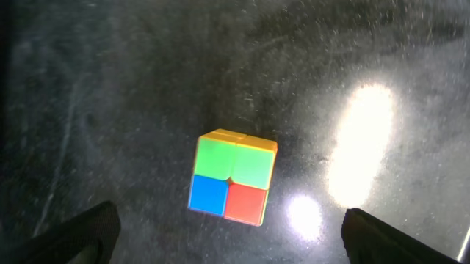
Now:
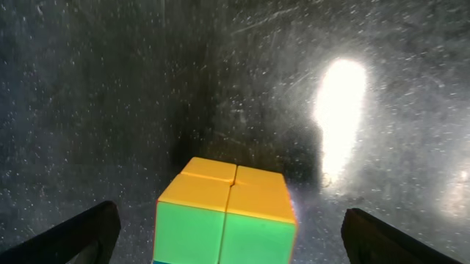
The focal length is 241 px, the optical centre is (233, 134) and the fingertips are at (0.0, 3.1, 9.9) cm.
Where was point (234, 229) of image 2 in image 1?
[241, 155]
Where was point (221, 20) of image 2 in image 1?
[240, 43]
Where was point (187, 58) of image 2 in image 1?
[218, 66]
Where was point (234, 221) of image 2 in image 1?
[241, 150]
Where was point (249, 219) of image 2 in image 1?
[249, 149]
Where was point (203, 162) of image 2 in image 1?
[225, 130]
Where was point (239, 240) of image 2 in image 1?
[243, 161]
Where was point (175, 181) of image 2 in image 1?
[208, 133]
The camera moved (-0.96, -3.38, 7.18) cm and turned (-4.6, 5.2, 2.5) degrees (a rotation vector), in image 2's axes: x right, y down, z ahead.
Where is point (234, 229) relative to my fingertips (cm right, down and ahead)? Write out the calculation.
Match in image 1: (241, 155)
Lens distortion: small
Without the rotation = (241, 155) rotated by (4.6, -5.2, -2.5) degrees = (220, 136)
Shift in y = 136 - 229 = -93 px
Pixels from centre = 136 - 134 = 2 px
Depth = (focal length × move down - pixels from centre × move ahead) / shift = (241 × (-3.38) - 2 × 7.18) / (-93) = (-814.58 - 14.36) / (-93) = -828.94 / (-93) = 8.9 cm
Right of the camera = (x - centre x) × depth / focal length = (234 - 233) × 8.9 / 241 = 0.0 cm
Down from the camera = (y - centre y) × depth / focal length = (229 - 134) × 8.9 / 241 = 3.5 cm
Offset = (right, down, depth) - fingertips = (0.0, 3.5, 8.9) - (0.0, 3.1, 9.9) = (0.0, 0.4, -1.0) cm
Would closing now pinch that exact spot? yes
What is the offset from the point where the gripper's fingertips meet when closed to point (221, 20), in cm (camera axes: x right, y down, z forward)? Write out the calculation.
Match in image 1: (240, 43)
Lens distortion: small
Without the rotation = (240, 43) rotated by (4.6, -5.2, -2.5) degrees = (213, 20)
Shift in x = 213 - 221 = -8 px, too small to triangulate
Depth by eye ≈ 12.4 cm
Right of the camera = (x - centre x) × depth / focal length = (221 - 233) × 12.4 / 241 = -0.6 cm
Down from the camera = (y - centre y) × depth / focal length = (20 - 134) × 12.4 / 241 = -5.9 cm
Offset = (right, down, depth) - fingertips = (-0.6, -5.9, 12.4) - (0.0, 3.1, 9.9) = (-0.6, -9.0, 2.5) cm
Would closing now pinch that exact spot? no
